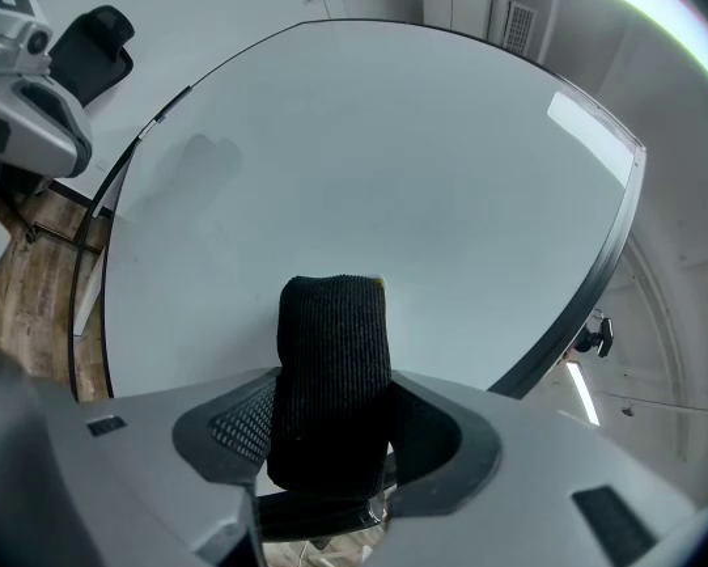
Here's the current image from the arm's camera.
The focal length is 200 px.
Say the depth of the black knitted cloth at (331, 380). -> Somewhere near 93 millimetres.
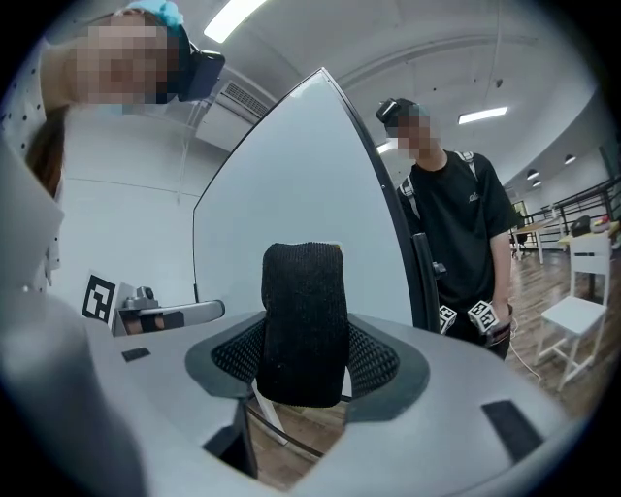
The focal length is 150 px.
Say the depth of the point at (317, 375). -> Somewhere near 86 millimetres.
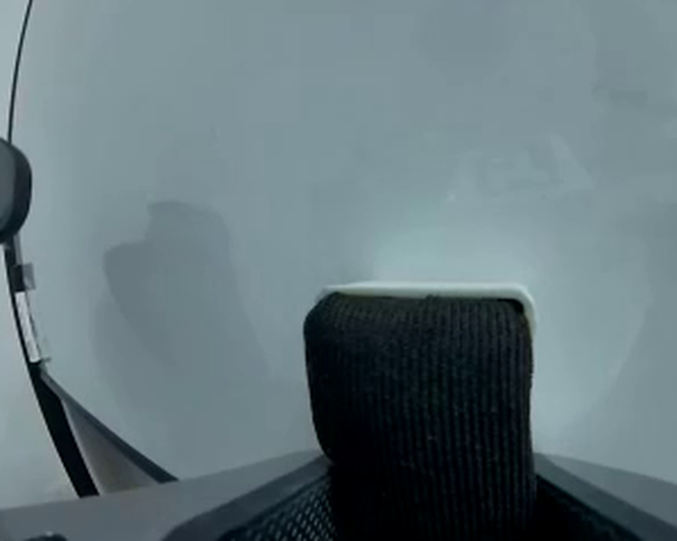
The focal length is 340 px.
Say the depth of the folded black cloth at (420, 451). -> Somewhere near 73 millimetres.
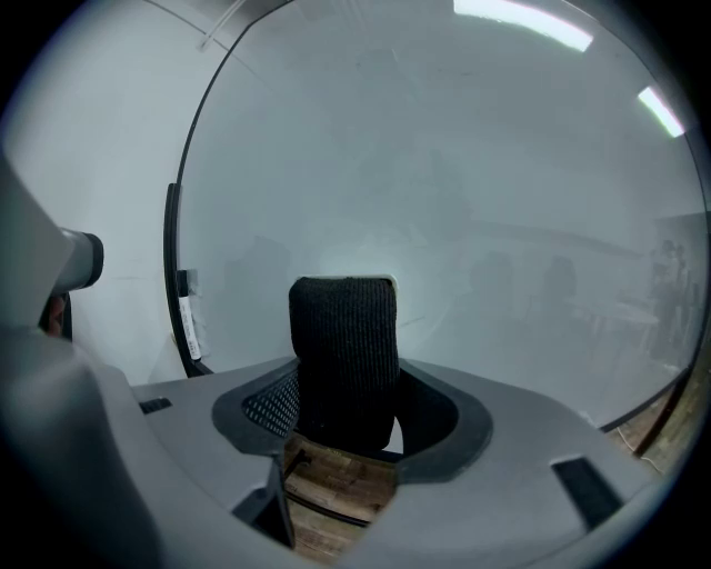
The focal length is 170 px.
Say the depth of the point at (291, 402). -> Somewhere near 84 millimetres.
